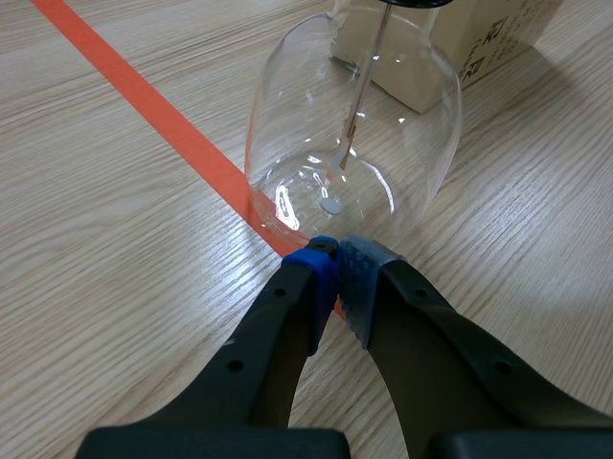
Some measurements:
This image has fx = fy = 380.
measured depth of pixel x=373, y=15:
0.11 m
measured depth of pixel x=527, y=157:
0.25 m
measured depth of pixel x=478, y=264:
0.20 m
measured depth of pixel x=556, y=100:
0.29 m
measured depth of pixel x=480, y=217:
0.22 m
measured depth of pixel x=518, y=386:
0.06 m
